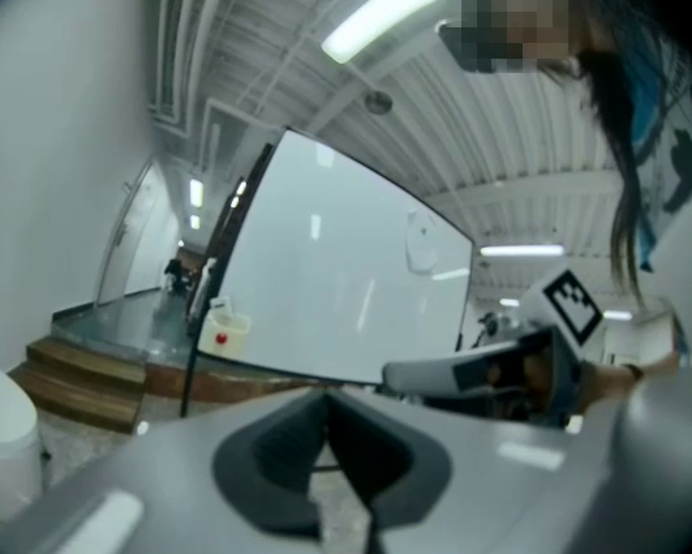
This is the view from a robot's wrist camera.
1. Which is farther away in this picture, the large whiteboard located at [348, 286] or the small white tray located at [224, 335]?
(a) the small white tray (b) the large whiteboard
b
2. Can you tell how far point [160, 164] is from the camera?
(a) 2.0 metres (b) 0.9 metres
a
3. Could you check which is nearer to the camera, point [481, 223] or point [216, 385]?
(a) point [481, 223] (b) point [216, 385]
b
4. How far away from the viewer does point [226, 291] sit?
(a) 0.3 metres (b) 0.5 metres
b
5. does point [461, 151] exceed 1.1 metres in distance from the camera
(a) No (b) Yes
b
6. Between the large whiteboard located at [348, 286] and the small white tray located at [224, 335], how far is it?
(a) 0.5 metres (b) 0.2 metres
a
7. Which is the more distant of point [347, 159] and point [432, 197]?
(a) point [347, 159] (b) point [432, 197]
b
